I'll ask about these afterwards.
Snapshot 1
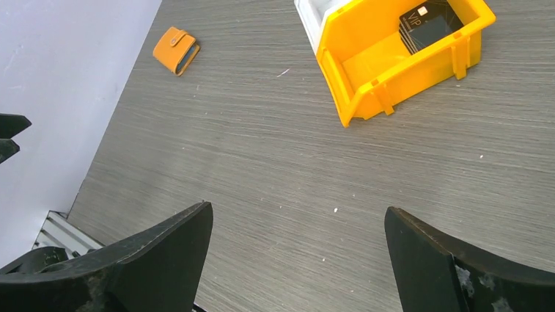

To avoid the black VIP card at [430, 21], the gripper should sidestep left.
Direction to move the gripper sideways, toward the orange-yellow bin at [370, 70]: right.
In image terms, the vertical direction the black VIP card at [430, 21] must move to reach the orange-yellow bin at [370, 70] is down.
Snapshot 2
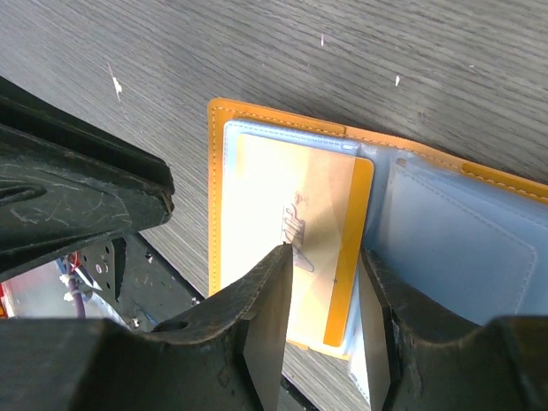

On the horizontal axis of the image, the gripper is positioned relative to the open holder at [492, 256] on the left.
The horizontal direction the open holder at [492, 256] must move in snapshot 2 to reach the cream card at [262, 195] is left.
